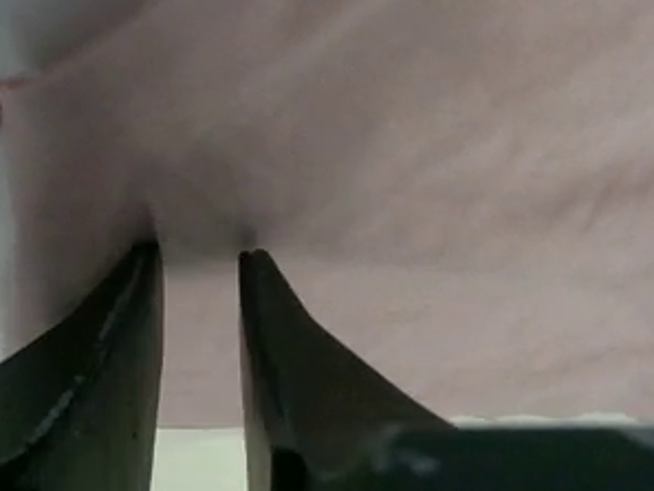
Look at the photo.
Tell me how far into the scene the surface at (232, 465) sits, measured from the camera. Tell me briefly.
249 mm, roughly.

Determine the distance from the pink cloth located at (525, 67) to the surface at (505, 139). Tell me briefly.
They're about 17 mm apart.

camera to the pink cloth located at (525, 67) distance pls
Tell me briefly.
135 mm or so.

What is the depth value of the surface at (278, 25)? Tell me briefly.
Depth: 112 mm.

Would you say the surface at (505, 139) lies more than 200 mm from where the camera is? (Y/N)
N.

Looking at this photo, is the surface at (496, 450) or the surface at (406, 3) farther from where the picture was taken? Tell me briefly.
The surface at (406, 3) is the more distant one.

